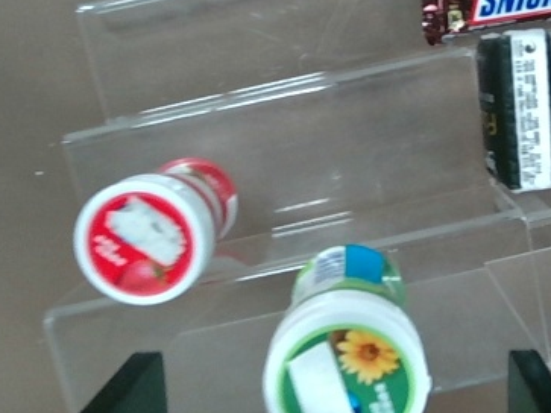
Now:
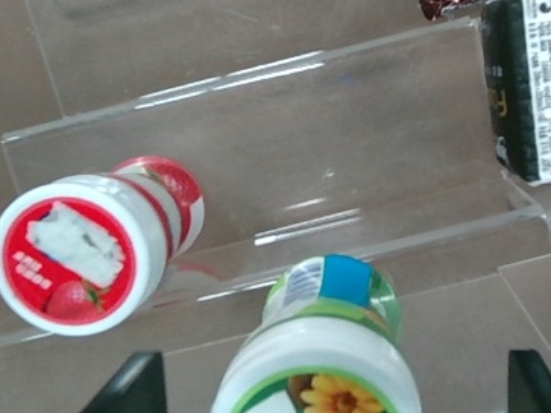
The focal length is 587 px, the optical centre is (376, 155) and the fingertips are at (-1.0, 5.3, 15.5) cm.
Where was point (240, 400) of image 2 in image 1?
[292, 348]
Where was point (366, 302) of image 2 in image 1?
[380, 282]
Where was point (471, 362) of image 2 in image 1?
[461, 336]
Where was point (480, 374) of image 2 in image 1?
[468, 346]
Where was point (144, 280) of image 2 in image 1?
[199, 261]
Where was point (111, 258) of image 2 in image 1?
[174, 243]
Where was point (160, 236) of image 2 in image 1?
[210, 225]
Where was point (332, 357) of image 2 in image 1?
[360, 318]
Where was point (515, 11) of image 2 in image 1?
[505, 50]
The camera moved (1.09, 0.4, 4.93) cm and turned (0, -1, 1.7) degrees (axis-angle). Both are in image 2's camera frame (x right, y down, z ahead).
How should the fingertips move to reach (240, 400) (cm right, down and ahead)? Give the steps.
In image 1: (292, 348)
Lens distortion: small
Without the rotation = (292, 348) rotated by (0, 1, -1.7) degrees = (308, 350)
Shift in x = 308 - 240 = 68 px
Pixels from centre = 308 - 376 = -68 px
Depth = (focal length × move right - pixels from centre × move ahead) / shift = (587 × 1.09 - (-68) × 4.93) / 68 = (639.83 - (-335.24)) / 68 = 975.07 / 68 = 14.3 cm
Right of the camera = (x - centre x) × depth / focal length = (240 - 376) × 14.3 / 587 = -3.3 cm
Down from the camera = (y - centre y) × depth / focal length = (400 - 155) × 14.3 / 587 = 6.0 cm
Offset = (right, down, depth) - fingertips = (-3.3, 6.0, 14.3) - (-1.0, 5.3, 15.5) = (-2.3, 0.7, -1.2) cm
If I closed now, would that point be between the fingertips? maybe
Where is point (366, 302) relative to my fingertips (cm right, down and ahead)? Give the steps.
In image 1: (380, 282)
Lens distortion: small
Without the rotation = (380, 282) rotated by (0, 1, -1.7) degrees = (394, 282)
Shift in x = 394 - 366 = 28 px
Pixels from centre = 394 - 376 = 18 px
Depth = (focal length × move right - pixels from centre × move ahead) / shift = (587 × 1.09 - 18 × 4.93) / 28 = (639.83 - 88.74) / 28 = 551.09 / 28 = 19.7 cm
Right of the camera = (x - centre x) × depth / focal length = (366 - 376) × 19.7 / 587 = -0.3 cm
Down from the camera = (y - centre y) × depth / focal length = (302 - 155) × 19.7 / 587 = 4.9 cm
Offset = (right, down, depth) - fingertips = (-0.3, 4.9, 19.7) - (-1.0, 5.3, 15.5) = (0.7, -0.4, 4.2) cm
If I closed now, would that point be between the fingertips? no
